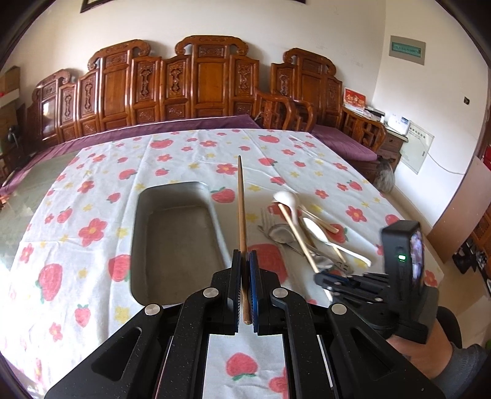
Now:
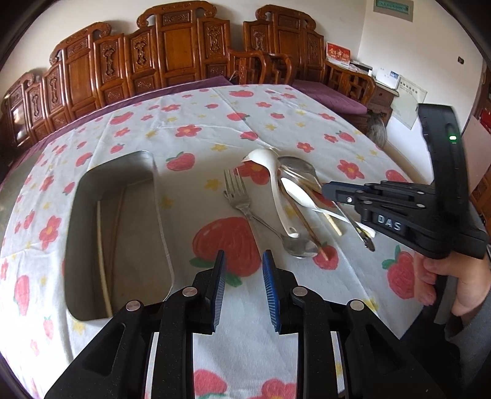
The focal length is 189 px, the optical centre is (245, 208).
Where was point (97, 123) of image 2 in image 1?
[136, 142]
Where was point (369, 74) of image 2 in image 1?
[381, 120]
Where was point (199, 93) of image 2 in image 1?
[231, 132]
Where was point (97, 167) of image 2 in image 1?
[155, 187]
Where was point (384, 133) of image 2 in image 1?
[391, 178]
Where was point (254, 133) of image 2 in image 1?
[281, 178]
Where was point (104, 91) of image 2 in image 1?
[137, 109]
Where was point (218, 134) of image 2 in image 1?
[252, 176]
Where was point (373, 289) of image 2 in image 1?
hidden
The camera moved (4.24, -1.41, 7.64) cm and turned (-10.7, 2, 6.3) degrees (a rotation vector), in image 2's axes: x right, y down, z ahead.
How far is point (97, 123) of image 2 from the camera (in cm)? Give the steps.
Match in image 1: (136, 142)
Lens distortion: too large to triangulate
Depth ≈ 41.8 cm
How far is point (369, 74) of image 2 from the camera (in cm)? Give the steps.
Match in image 1: (381, 120)
Lens distortion: too large to triangulate
Depth ≈ 110.0 cm
